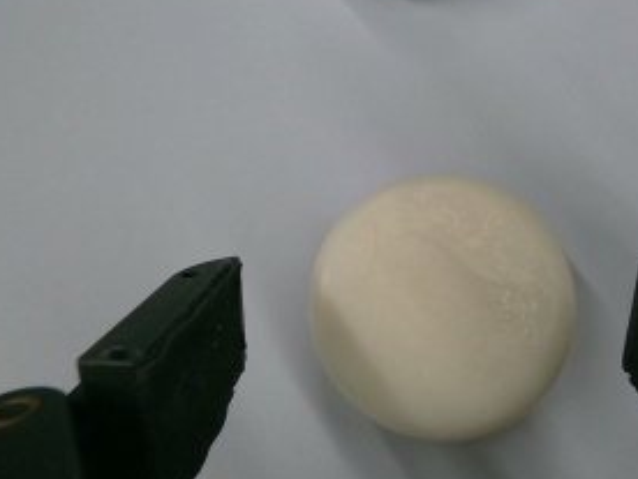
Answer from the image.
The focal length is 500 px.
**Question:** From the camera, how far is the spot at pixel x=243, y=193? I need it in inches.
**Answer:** 6.6

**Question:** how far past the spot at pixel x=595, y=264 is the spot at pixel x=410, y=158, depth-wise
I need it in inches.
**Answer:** 0.9

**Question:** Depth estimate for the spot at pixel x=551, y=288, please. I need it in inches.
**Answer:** 4.3

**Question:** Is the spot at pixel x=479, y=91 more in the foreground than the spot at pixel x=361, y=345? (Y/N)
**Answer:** N

